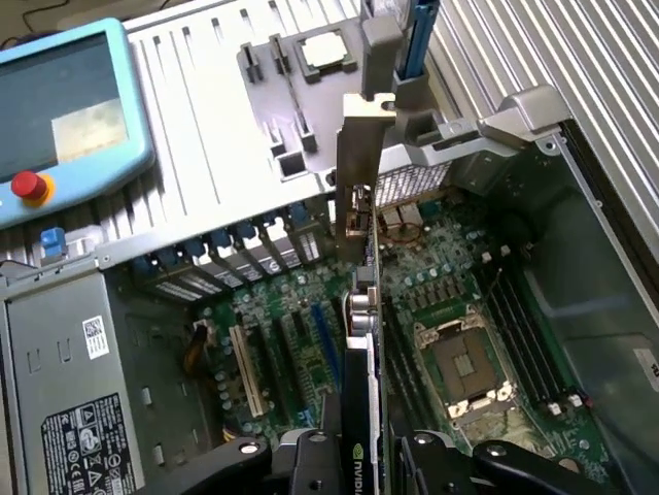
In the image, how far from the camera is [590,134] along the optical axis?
0.47 meters

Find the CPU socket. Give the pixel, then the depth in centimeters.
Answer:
[469,366], 38.3 centimeters

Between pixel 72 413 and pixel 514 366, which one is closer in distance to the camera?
pixel 72 413

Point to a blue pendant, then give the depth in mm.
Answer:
(62, 113), 463 mm

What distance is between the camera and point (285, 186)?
278mm

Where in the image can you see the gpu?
(362, 340)

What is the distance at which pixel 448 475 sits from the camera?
0.269 ft

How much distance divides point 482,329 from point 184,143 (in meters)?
0.39

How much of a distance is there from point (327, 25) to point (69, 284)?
1.421 feet

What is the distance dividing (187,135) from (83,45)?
0.17 m

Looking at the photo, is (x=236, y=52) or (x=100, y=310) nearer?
(x=100, y=310)

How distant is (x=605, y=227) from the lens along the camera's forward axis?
0.859 feet

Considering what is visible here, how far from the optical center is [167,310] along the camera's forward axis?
35.8cm

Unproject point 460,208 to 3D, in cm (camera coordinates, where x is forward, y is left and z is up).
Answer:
(42.7, -13.9, 4.6)

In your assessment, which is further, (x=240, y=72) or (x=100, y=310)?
(x=240, y=72)

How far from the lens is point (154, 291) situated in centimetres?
33.1

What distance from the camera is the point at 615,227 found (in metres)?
0.26

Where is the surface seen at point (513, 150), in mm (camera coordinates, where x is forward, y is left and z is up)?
(294, -135, 75)

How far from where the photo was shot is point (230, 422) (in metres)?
0.37

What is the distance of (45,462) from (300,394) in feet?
0.67
